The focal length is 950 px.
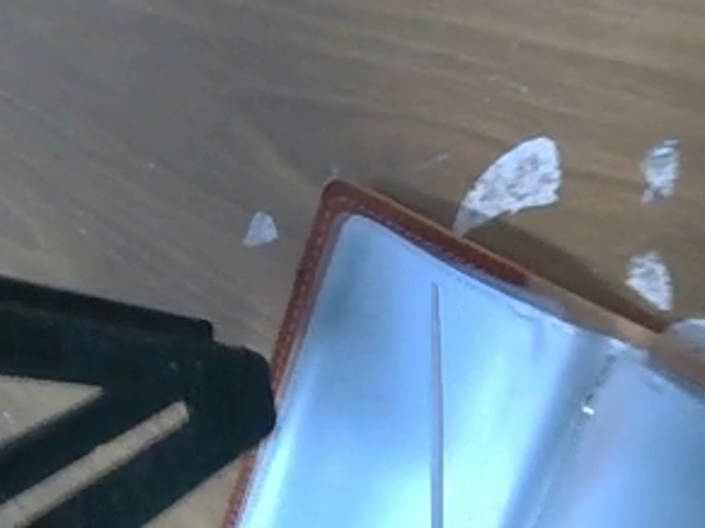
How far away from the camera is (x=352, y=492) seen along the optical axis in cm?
19.3

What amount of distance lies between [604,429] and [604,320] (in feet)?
0.07

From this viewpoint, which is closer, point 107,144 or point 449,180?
point 449,180

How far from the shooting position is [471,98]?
0.19 meters

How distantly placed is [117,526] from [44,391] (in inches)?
6.49

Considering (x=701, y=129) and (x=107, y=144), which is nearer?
(x=701, y=129)

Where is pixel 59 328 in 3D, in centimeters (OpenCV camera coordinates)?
(-4.4, 1.0, 14.6)

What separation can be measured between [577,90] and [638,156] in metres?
0.02

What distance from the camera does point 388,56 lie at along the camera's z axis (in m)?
0.21

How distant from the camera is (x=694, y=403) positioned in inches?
5.63

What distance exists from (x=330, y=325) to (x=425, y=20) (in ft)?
0.22

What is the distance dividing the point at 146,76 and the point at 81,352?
0.14 metres

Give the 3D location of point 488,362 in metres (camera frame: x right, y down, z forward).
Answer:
(0.025, 0.018, 0.172)

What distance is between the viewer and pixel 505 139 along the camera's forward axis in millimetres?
185

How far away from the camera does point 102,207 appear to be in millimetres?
287

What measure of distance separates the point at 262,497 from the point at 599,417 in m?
0.09

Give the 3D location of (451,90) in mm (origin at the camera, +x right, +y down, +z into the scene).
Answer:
(21, -35, 196)

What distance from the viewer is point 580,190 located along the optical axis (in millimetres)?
172

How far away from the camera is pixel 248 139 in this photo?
241mm

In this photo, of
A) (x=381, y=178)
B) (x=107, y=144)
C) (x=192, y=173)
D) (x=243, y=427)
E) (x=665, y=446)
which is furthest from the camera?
(x=107, y=144)

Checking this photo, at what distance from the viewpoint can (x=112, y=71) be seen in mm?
289

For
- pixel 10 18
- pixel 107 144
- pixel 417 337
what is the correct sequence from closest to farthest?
pixel 417 337 → pixel 107 144 → pixel 10 18
